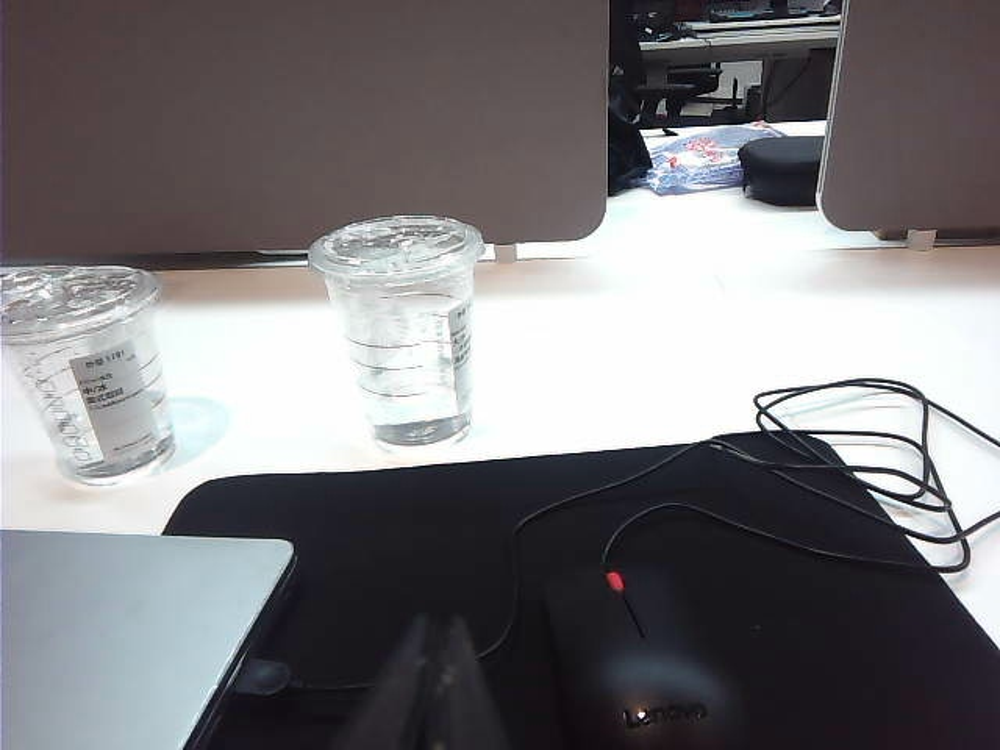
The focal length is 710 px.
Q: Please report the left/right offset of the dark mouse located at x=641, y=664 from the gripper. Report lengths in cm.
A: Just about 5.3 centimeters right.
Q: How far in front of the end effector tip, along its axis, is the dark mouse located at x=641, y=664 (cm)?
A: Roughly 9.7 centimeters.
